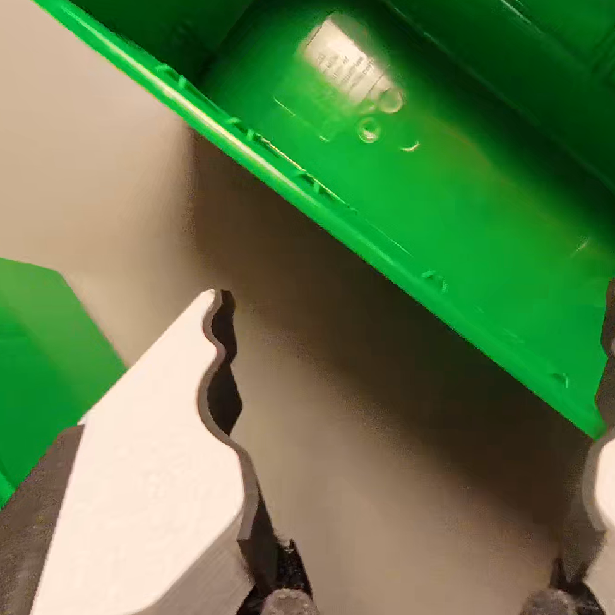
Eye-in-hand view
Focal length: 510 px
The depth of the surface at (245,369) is 23.5 cm.
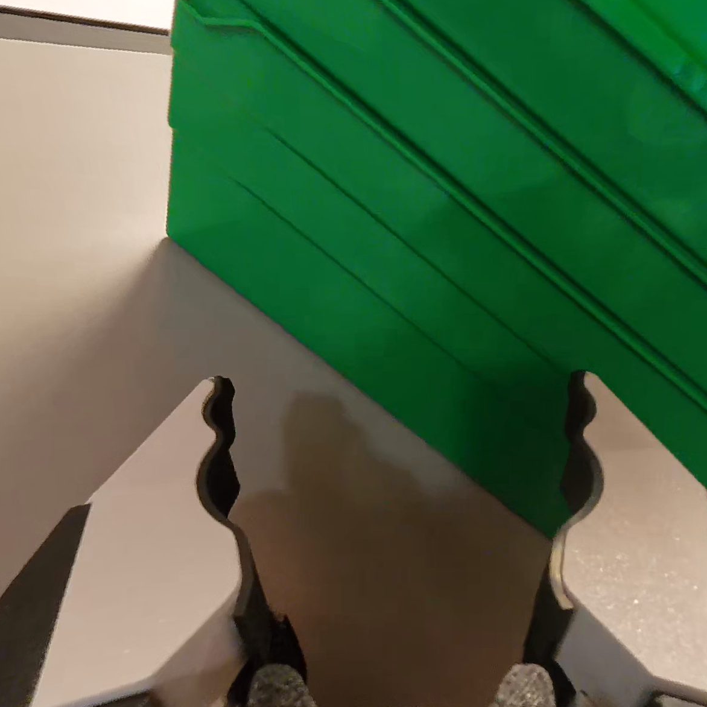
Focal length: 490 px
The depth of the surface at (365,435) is 21.0 cm.
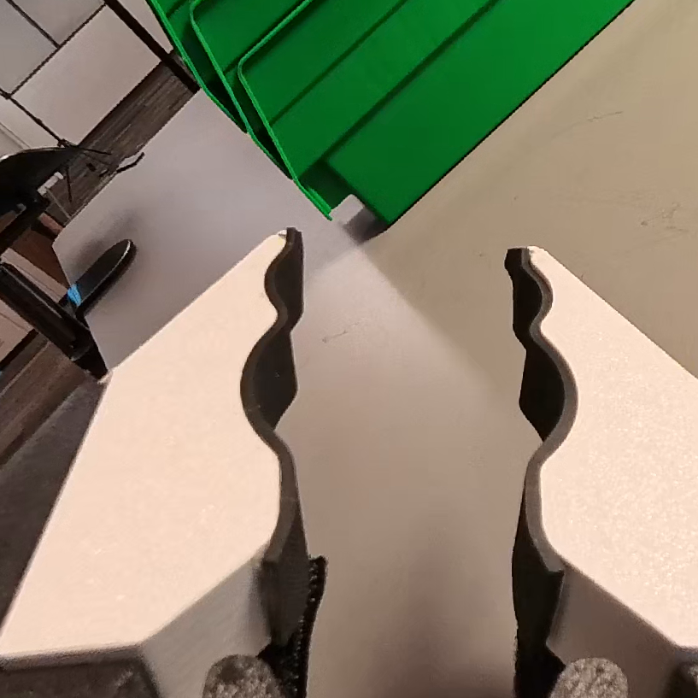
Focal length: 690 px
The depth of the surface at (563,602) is 7.1 cm.
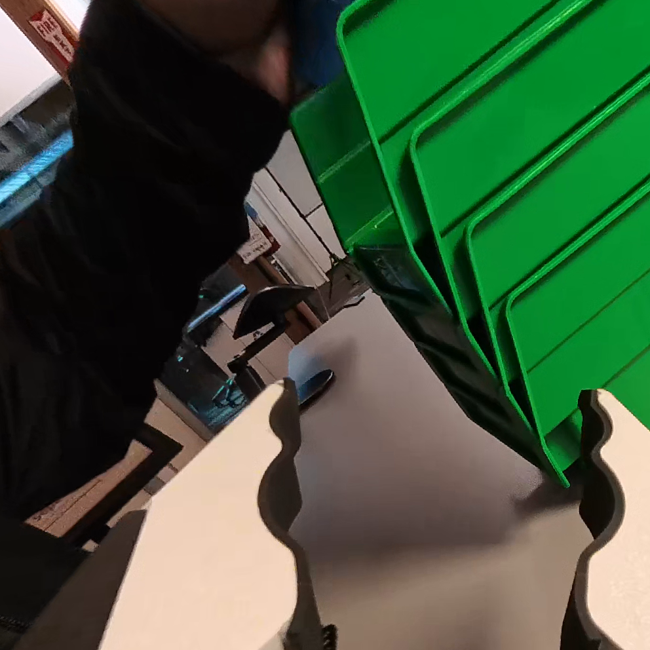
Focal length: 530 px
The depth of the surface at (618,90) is 15.3 cm.
